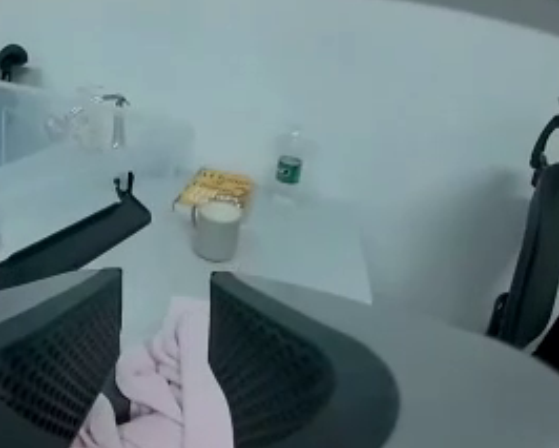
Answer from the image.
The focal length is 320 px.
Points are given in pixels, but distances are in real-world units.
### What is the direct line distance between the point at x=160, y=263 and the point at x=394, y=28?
0.788 metres.

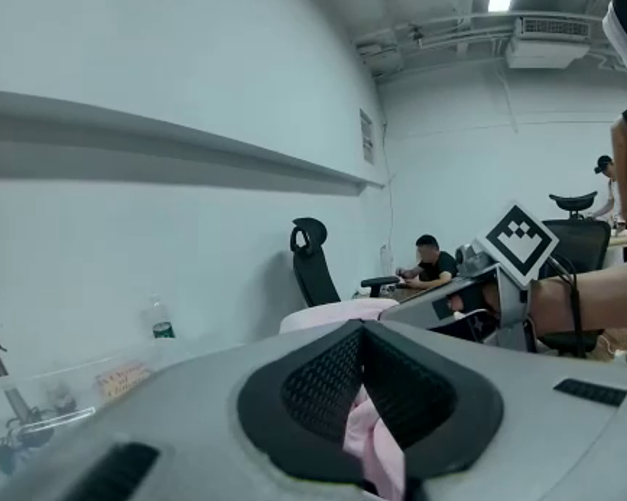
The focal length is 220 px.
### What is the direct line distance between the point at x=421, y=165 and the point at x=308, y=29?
1.795 metres.

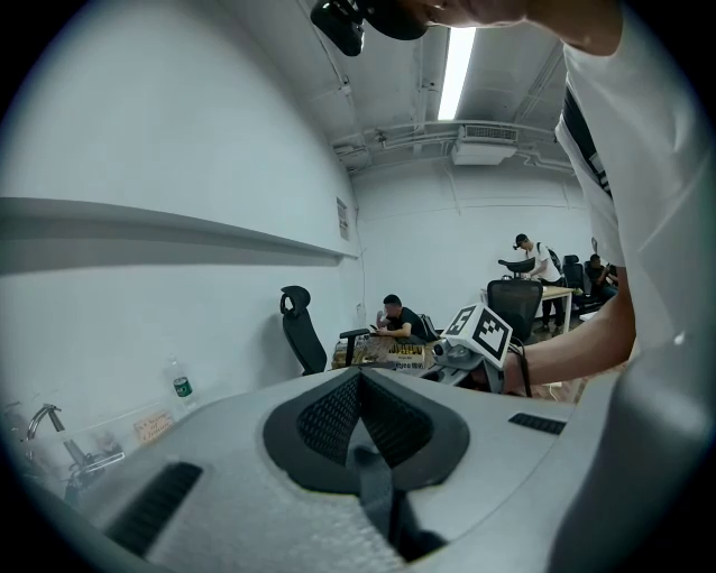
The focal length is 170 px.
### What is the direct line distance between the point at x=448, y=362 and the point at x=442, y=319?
2.526 metres.

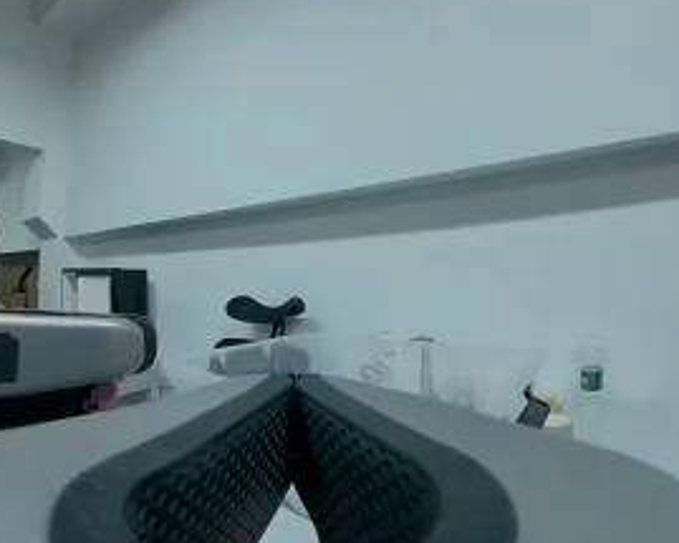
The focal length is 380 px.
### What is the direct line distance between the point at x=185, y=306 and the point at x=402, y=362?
1.439 metres.

